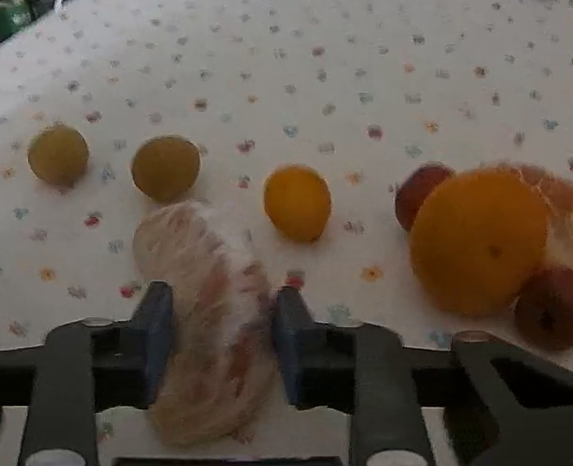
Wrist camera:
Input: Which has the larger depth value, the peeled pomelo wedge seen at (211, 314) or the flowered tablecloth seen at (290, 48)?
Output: flowered tablecloth
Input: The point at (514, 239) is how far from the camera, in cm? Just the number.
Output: 16.1
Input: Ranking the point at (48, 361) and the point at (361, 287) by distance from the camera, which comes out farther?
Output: point at (361, 287)
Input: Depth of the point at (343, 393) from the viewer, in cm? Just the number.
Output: 9.4
